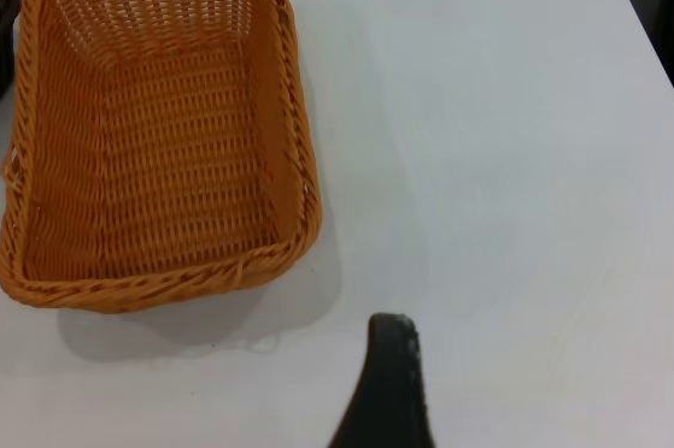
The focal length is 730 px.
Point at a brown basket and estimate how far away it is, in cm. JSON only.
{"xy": [159, 170], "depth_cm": 53.3}
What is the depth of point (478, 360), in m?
0.429
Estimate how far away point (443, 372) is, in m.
0.427
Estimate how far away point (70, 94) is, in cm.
54.2
